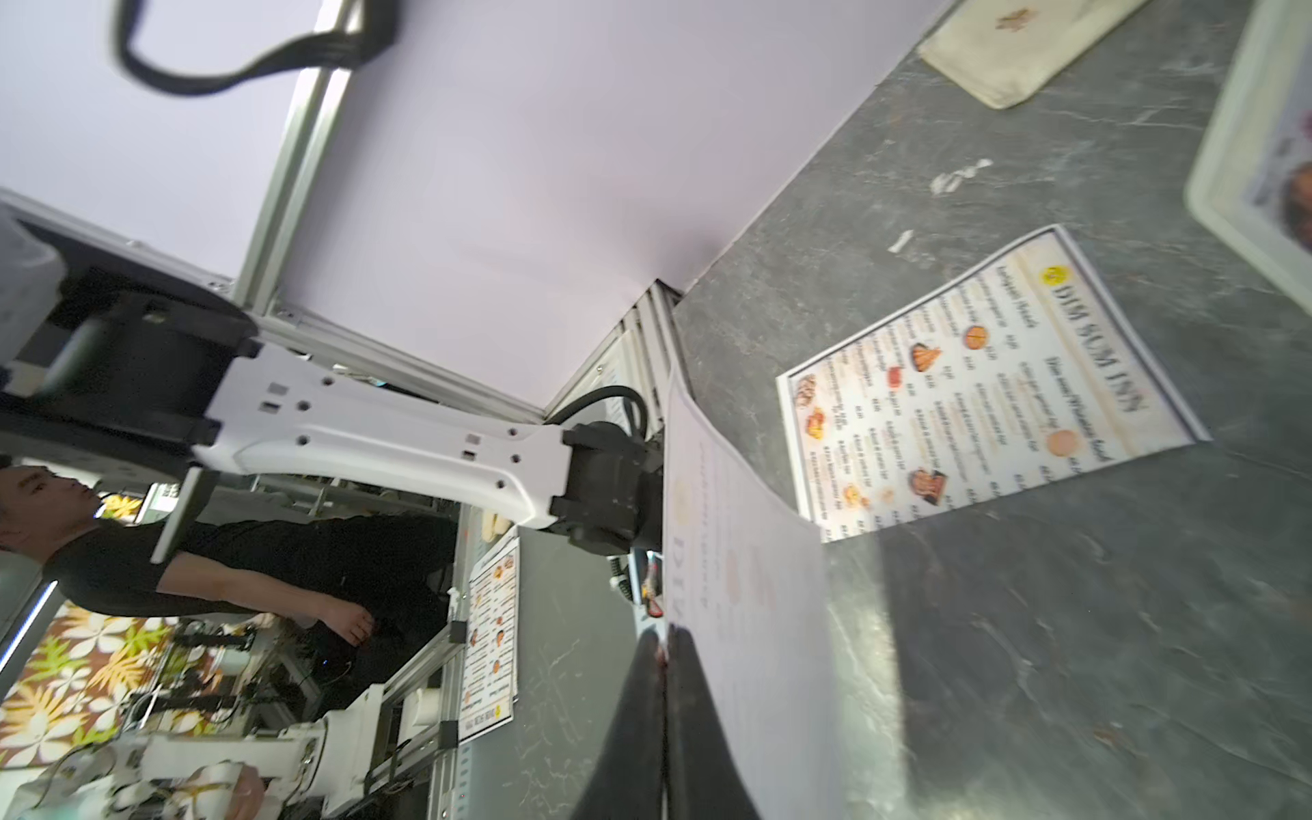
**Question:** the sheet at (1004,388), width
**Answer:** 0.137m

**Question:** distance from camera to the sheet at (1004,388)?
**Answer:** 0.271m

